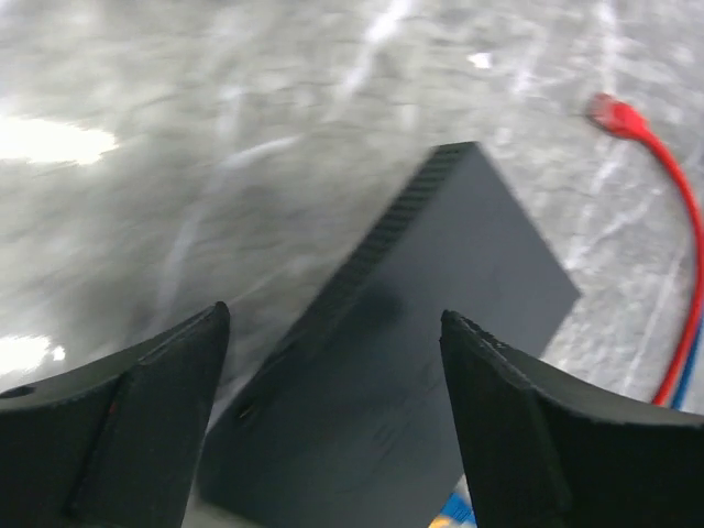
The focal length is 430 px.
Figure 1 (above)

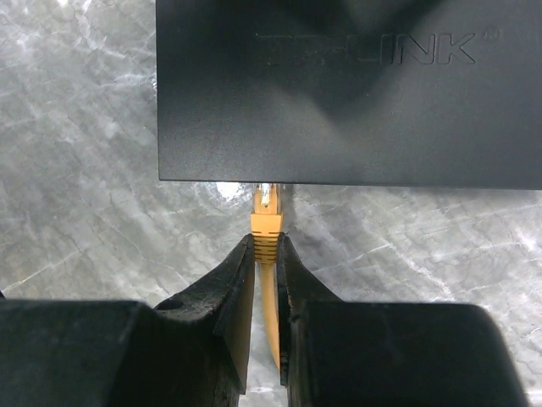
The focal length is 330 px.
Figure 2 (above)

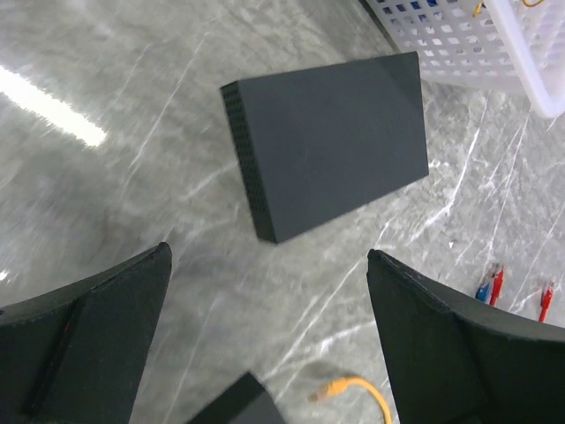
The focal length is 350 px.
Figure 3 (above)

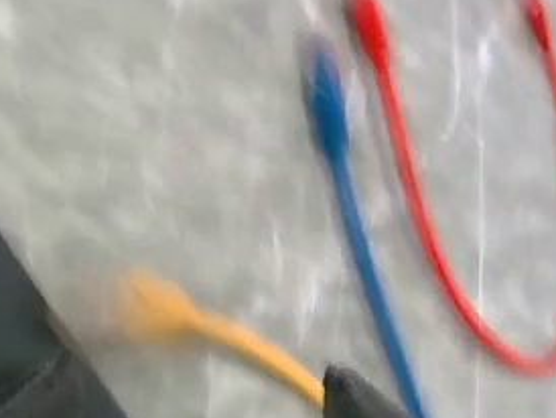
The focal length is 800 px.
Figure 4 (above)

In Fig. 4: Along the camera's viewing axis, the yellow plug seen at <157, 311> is 20.1 cm out.
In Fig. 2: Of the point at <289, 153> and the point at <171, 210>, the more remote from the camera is the point at <171, 210>.
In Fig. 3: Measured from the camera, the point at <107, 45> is 17.2 cm away.
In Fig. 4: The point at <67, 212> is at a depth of 18.7 cm.
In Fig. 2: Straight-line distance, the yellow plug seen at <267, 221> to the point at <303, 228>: 2.1 cm.
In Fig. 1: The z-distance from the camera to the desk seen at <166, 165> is 13.8 cm.
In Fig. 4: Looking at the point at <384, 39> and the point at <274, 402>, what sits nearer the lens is the point at <274, 402>.
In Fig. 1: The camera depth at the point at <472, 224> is 16.6 cm.
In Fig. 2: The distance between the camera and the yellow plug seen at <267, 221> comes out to 14.3 cm.
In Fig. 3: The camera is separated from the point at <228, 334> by 23.3 cm.
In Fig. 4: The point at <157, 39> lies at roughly 22.5 cm from the camera.
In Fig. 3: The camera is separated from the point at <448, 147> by 34.3 cm.
